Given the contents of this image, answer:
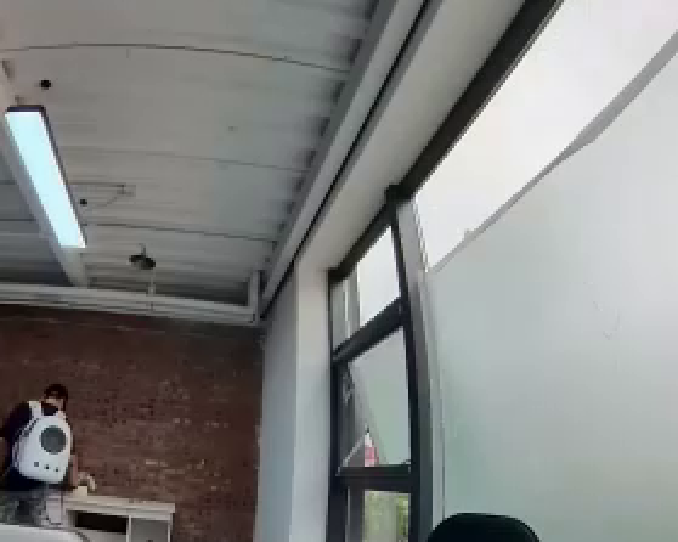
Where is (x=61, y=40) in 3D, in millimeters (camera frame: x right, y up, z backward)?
(-1145, 1176, -1338)

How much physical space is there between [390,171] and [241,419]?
2352 millimetres

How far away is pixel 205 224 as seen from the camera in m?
2.693

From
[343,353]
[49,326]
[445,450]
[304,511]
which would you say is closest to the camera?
[445,450]

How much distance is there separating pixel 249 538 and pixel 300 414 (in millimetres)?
1458

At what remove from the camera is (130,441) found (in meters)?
2.521

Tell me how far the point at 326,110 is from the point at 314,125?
112mm

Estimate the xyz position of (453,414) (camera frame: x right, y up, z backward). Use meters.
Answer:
(0.490, -0.555, -1.479)

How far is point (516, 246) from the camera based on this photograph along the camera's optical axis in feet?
4.509

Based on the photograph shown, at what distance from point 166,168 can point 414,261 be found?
1548 millimetres

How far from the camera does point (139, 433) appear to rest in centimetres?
258.9

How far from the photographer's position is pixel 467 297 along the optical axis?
1.571 m

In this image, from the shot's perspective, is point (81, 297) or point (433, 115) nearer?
point (433, 115)

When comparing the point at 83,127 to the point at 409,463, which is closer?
the point at 409,463

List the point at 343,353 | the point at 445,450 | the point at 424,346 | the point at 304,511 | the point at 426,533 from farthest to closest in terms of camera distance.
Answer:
the point at 343,353, the point at 304,511, the point at 424,346, the point at 445,450, the point at 426,533

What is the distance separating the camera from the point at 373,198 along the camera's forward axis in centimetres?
221.3

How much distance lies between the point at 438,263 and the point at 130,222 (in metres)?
2.149

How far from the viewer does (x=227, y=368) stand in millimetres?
3215

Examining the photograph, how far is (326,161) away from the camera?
6.827 feet

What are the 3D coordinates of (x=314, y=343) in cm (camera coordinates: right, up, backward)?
(-15.3, -48.6, -250.0)

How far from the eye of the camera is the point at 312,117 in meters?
2.053

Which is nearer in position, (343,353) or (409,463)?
(409,463)

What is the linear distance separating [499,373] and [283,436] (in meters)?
1.622
